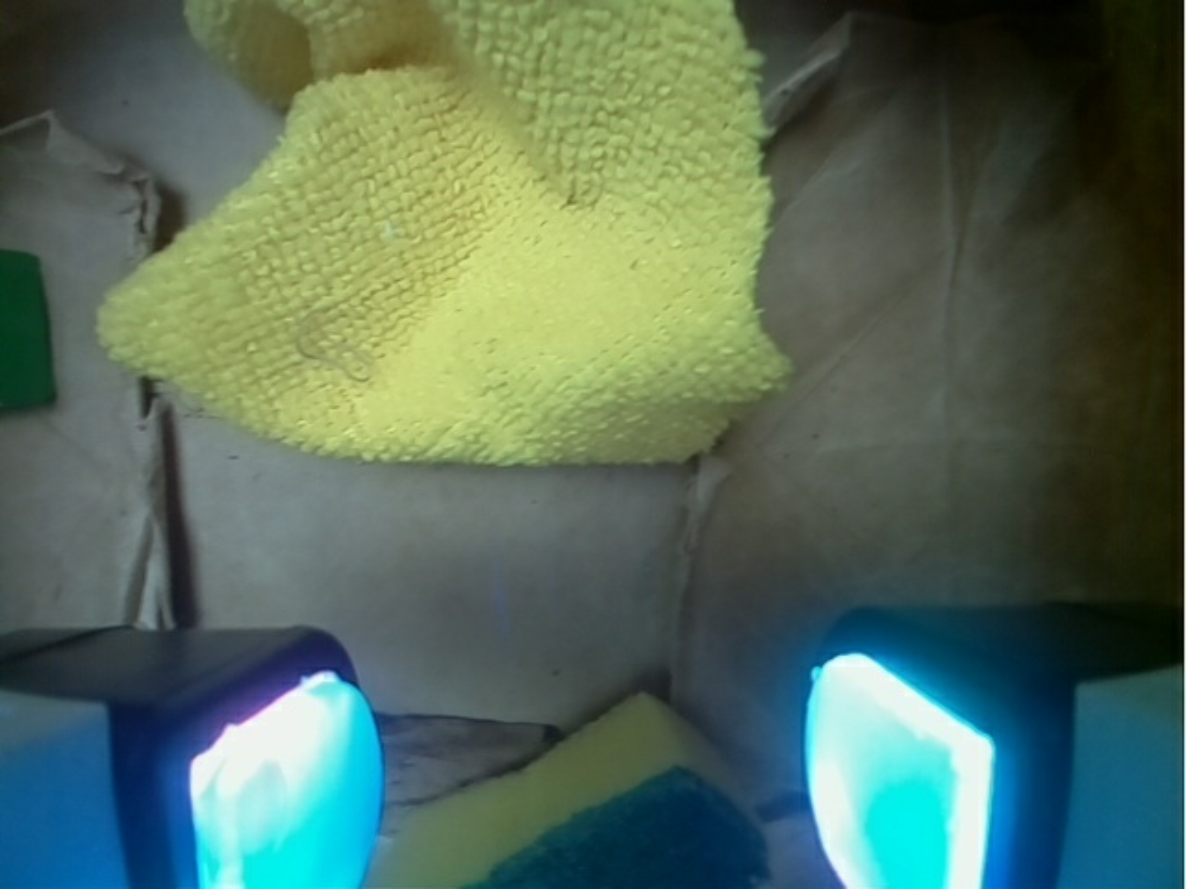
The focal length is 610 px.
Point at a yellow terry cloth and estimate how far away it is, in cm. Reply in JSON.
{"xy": [501, 278], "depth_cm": 9.3}
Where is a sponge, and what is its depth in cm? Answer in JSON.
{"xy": [630, 834], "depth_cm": 9.3}
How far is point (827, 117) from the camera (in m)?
0.103
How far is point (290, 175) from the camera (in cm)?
7.7
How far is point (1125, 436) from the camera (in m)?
0.097
